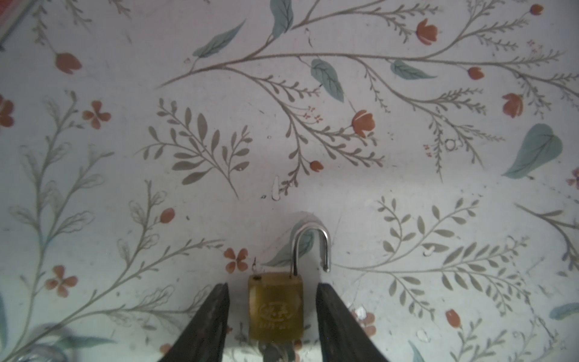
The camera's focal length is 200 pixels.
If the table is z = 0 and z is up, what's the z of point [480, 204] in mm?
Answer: 0 mm
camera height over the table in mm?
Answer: 99 mm
